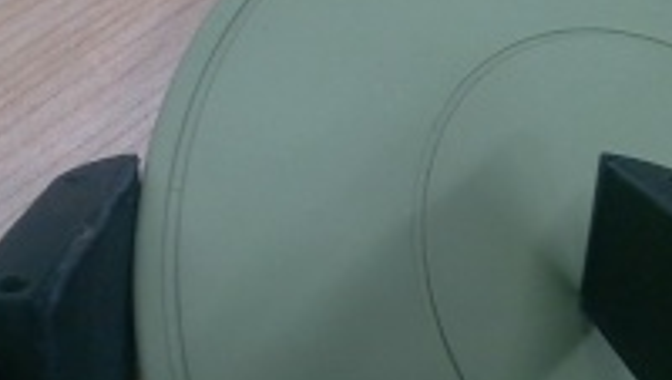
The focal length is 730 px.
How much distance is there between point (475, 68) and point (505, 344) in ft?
0.126

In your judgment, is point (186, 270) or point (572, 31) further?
point (572, 31)

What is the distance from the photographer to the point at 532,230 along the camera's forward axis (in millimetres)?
98

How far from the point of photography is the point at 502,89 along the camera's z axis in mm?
104

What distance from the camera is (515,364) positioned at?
0.294 feet

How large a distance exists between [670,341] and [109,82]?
87mm

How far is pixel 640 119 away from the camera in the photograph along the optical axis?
0.111m

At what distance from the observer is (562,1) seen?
0.386 ft

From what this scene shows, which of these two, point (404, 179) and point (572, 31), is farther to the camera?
point (572, 31)

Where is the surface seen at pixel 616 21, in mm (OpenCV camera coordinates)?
(45, -27, 119)

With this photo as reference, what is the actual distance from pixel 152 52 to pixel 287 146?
0.135ft

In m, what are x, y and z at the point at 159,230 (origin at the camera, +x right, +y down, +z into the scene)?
(-0.021, 0.005, 0.085)

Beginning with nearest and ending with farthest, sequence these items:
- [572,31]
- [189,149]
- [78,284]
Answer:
[78,284] → [189,149] → [572,31]

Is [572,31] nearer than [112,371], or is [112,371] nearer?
[112,371]

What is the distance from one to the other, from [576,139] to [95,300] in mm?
69

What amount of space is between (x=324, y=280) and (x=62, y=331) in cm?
3.2

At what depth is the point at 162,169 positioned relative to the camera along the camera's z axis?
88 millimetres

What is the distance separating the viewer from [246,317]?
83 millimetres

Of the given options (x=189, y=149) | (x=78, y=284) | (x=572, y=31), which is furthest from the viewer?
(x=572, y=31)

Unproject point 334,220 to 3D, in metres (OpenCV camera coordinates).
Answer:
(0.000, 0.004, 0.090)

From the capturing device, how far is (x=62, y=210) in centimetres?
7.7

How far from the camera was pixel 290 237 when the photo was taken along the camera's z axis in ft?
0.289

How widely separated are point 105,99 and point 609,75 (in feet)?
0.257
